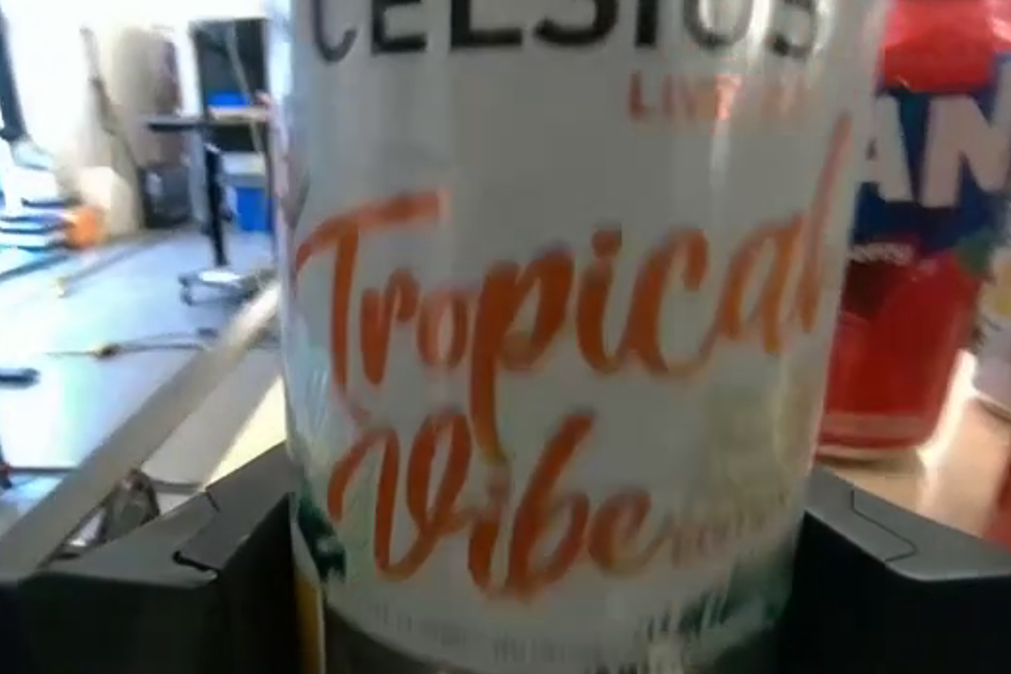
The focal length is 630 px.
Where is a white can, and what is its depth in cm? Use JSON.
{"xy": [570, 144], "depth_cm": 4.7}
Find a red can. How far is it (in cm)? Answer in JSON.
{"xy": [965, 49], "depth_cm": 15.1}
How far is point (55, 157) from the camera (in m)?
4.911
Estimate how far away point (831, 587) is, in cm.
6.5
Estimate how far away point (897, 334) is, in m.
0.172
